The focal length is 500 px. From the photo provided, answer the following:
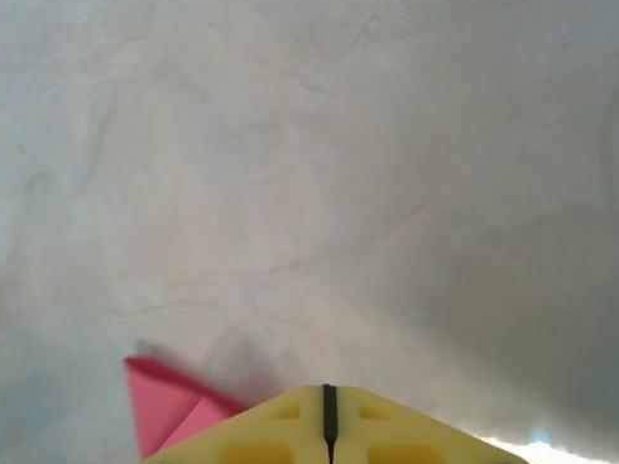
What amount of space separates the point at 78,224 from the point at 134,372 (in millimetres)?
58

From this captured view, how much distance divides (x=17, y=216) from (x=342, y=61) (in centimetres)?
17.3

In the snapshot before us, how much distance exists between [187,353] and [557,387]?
4.30 inches

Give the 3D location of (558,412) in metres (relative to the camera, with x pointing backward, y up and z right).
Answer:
(-0.091, -0.034, 0.046)

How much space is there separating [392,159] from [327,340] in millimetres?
48

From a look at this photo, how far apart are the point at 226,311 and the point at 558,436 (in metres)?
0.09

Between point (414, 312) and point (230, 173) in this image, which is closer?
point (414, 312)

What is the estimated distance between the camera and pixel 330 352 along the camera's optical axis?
0.12m

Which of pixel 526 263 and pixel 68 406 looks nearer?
pixel 526 263

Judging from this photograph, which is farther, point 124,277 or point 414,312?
point 124,277

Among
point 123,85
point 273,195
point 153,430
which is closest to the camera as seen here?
point 273,195

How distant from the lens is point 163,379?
0.520 feet

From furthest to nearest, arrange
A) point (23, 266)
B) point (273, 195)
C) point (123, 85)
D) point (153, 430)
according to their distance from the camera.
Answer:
point (23, 266), point (153, 430), point (123, 85), point (273, 195)

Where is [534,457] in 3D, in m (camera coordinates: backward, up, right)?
(-0.095, -0.044, 0.044)

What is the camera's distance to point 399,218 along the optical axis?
10.1 centimetres

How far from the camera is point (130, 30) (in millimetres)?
139

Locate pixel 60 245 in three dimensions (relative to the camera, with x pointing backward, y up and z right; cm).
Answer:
(-19.4, -0.5, -9.6)

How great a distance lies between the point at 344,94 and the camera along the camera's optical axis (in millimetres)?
102

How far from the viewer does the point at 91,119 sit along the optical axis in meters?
0.16

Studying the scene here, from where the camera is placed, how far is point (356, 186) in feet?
0.35

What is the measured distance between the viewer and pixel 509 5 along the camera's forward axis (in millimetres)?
80

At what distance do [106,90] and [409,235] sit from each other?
106 millimetres

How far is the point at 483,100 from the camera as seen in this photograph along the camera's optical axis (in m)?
0.09
